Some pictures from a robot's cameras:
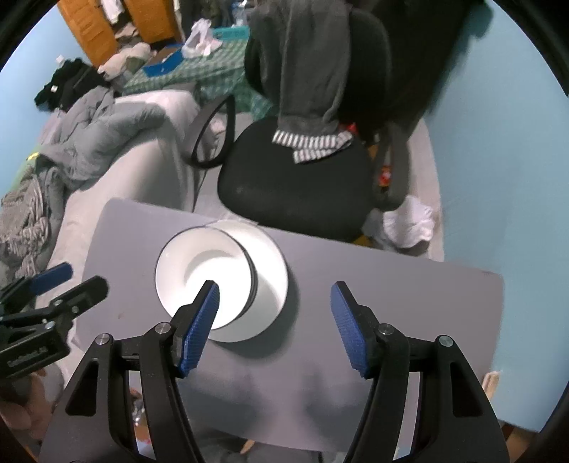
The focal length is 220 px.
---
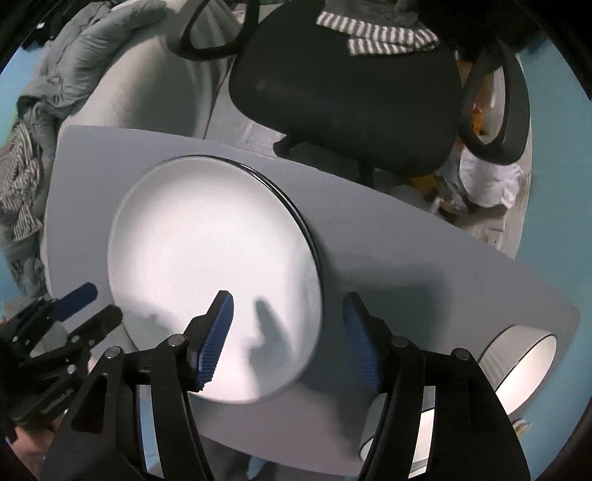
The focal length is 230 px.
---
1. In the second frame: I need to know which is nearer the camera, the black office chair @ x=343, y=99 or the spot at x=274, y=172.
the spot at x=274, y=172
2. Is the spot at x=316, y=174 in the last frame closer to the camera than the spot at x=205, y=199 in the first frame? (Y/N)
Y
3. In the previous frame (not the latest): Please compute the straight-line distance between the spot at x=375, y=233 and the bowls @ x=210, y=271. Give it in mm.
693 mm
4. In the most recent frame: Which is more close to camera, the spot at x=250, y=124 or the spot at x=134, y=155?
the spot at x=134, y=155
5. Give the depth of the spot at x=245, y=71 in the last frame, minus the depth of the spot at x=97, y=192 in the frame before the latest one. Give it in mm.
-345 mm
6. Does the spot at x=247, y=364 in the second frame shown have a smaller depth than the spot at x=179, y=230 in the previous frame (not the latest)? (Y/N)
Y
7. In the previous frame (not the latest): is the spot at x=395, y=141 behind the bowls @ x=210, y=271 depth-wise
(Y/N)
Y
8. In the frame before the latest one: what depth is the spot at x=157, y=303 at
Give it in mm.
326 mm
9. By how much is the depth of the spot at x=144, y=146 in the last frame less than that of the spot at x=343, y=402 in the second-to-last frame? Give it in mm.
86 mm
